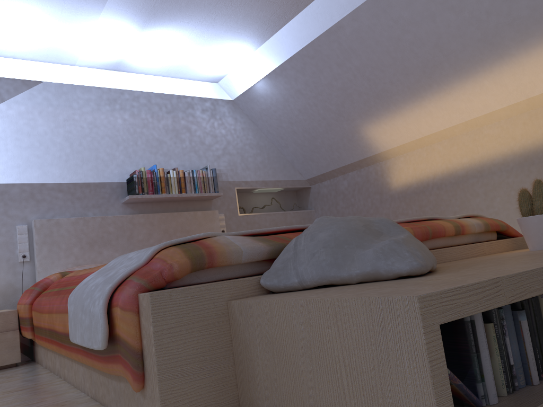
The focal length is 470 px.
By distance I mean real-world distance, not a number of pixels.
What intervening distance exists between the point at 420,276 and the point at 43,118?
12.2ft

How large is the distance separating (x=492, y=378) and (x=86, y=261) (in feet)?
11.6

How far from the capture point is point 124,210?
4231 millimetres

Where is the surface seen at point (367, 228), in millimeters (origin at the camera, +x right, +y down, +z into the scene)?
(296, 76, 1455)

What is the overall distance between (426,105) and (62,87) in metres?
3.13

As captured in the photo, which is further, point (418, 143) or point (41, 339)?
point (418, 143)

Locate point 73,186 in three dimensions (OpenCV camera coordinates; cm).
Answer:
(-170, -15, 403)

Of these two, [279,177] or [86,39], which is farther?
[279,177]

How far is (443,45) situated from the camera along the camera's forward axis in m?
3.40

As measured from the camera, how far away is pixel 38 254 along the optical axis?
3691 mm

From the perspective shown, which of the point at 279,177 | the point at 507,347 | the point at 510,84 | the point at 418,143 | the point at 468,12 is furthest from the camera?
the point at 279,177

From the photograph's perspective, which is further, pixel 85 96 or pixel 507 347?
pixel 85 96

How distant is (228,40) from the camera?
4.14m

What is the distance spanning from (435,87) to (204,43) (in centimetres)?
199

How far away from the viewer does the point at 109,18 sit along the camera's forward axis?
355cm

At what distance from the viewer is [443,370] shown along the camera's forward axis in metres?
0.76

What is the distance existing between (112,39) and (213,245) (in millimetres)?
3065

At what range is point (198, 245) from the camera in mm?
1399

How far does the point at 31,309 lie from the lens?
269cm

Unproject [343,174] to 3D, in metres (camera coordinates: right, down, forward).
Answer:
(0.77, -0.32, 5.04)

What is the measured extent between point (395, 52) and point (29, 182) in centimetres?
311

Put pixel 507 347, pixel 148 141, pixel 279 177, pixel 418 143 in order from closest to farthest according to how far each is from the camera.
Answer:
pixel 507 347, pixel 418 143, pixel 148 141, pixel 279 177

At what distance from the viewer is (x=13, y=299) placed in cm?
363
